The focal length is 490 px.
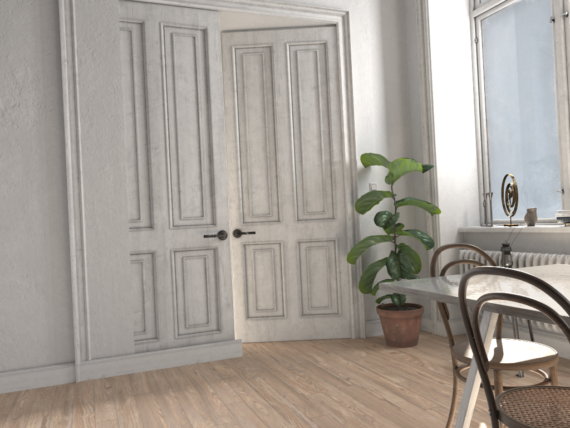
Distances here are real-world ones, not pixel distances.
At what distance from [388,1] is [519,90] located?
57.9 inches

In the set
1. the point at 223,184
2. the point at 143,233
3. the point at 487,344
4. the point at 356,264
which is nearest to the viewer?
the point at 487,344

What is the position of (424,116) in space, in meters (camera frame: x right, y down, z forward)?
(1.25, -0.91, 4.42)

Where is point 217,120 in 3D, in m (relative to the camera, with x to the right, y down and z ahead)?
(-0.55, -0.80, 4.01)

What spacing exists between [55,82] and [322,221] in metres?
2.39

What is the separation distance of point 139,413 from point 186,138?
2068 mm

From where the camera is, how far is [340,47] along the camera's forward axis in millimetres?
4419

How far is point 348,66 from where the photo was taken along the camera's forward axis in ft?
14.5

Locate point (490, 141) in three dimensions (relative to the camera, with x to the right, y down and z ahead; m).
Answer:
(1.84, -0.68, 4.42)

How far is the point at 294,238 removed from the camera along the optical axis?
4.43 meters

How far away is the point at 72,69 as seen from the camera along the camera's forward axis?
3.59 meters

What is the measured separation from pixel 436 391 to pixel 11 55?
360 cm

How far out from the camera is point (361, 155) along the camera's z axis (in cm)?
435

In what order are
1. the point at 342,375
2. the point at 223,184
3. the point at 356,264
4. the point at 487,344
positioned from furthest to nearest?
1. the point at 356,264
2. the point at 223,184
3. the point at 342,375
4. the point at 487,344

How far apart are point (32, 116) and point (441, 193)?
332 cm

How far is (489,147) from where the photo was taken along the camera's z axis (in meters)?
4.43

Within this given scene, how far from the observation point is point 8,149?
343cm

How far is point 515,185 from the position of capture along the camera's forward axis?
12.6 feet

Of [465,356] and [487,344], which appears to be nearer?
[487,344]

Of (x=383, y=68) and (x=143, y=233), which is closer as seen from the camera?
(x=143, y=233)

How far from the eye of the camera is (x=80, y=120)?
11.8 feet

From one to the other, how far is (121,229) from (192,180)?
26.5 inches
